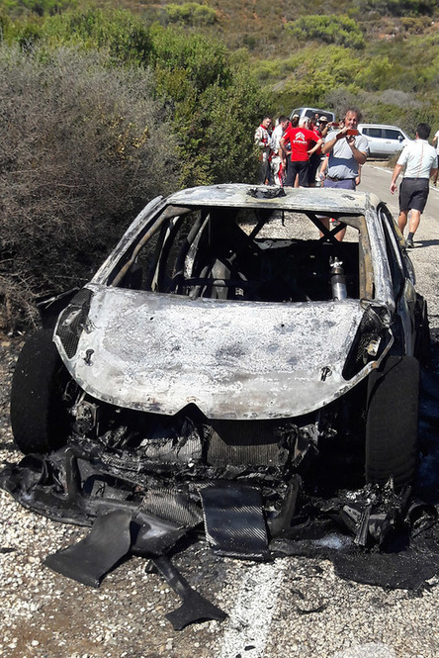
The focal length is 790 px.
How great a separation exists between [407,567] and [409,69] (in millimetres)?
56050

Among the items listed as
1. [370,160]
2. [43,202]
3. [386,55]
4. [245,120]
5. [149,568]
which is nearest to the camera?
[149,568]

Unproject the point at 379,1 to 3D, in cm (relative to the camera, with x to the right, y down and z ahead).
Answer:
(1491, -3056, 7371)

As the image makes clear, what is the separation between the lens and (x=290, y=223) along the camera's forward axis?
513 inches

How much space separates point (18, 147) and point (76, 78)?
225 centimetres

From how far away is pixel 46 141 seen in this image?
24.6 ft

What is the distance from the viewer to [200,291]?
233 inches

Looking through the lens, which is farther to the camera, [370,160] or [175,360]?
[370,160]

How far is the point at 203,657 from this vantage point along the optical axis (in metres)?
3.09

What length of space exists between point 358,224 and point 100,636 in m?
3.15

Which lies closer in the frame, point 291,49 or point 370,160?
point 370,160

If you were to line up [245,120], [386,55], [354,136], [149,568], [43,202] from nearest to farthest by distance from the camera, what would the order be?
[149,568]
[43,202]
[354,136]
[245,120]
[386,55]

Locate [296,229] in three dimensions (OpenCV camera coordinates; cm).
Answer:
(121, -158, 1250)

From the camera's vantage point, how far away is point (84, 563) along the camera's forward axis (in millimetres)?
3667

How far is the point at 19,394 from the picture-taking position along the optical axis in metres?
4.37

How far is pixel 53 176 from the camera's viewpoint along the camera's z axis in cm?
724

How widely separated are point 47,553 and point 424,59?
198 ft

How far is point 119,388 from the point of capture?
402 cm

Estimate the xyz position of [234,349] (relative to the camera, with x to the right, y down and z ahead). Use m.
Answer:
(0.08, 0.11, 4.19)

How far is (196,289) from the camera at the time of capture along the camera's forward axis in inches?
231

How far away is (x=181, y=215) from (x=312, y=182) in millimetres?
7679

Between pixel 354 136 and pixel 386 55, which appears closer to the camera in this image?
pixel 354 136

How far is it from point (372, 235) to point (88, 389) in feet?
7.18
